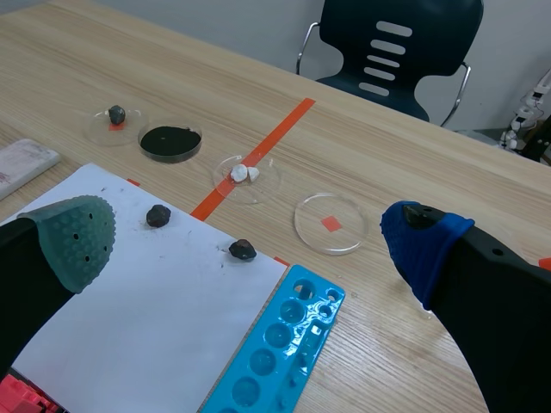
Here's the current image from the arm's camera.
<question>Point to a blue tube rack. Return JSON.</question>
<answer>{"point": [279, 353]}</answer>
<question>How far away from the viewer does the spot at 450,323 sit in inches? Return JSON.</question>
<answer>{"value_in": 3.5}</answer>
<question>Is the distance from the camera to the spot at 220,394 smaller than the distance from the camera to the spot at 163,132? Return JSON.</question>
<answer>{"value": true}</answer>
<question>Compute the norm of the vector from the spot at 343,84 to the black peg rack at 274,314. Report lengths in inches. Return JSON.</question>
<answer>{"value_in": null}</answer>
